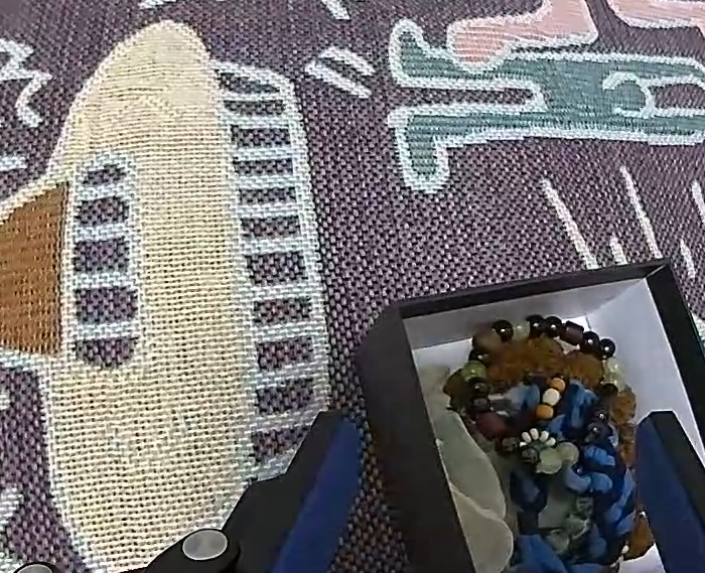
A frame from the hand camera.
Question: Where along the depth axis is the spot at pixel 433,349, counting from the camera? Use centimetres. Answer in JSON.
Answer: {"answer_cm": 22.1}

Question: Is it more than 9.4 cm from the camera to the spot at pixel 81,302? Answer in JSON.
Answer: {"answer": true}

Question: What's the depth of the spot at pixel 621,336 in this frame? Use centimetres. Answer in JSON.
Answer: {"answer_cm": 21.7}

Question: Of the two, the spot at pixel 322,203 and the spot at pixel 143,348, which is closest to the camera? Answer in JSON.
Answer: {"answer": "spot at pixel 143,348"}

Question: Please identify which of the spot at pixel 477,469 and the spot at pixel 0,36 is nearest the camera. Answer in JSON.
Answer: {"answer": "spot at pixel 477,469"}

